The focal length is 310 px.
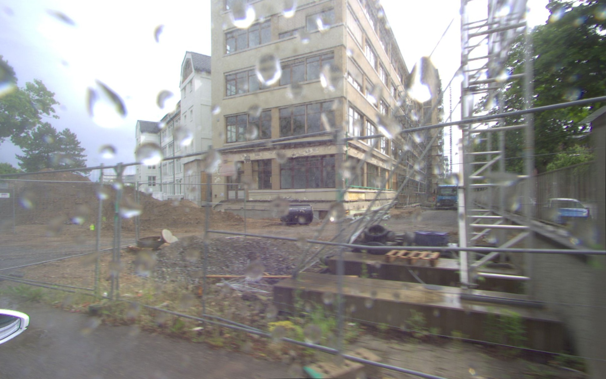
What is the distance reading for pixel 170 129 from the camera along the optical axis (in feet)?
228

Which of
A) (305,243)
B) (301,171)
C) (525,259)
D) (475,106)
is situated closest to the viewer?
(475,106)

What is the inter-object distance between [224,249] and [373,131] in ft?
99.5

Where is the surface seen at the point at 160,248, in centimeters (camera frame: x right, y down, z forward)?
(-374, 134, 811)

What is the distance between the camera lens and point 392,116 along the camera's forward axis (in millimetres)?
3706

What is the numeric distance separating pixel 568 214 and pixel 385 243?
321cm

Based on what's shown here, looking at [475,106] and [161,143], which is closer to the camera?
[475,106]

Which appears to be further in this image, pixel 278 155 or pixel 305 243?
pixel 278 155

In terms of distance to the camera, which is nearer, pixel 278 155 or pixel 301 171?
pixel 278 155

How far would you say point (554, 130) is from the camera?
60.1 feet

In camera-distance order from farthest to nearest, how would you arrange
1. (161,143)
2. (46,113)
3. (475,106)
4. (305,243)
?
1. (161,143)
2. (46,113)
3. (305,243)
4. (475,106)

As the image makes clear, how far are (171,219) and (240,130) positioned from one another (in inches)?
705

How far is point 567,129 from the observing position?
1703 cm

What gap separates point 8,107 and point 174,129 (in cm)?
4858

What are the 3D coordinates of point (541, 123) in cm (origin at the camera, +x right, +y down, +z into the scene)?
(1385, -399, 1803)

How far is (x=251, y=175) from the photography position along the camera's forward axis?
91.2ft

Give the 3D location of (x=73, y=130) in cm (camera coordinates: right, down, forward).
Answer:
(-5269, -1425, 7103)

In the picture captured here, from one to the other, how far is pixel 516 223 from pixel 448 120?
2672mm

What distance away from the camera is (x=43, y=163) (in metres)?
67.0

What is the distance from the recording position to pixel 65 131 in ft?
232

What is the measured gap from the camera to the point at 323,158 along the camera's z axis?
975 inches

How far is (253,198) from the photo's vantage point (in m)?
27.5

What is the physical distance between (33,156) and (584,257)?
88.2m
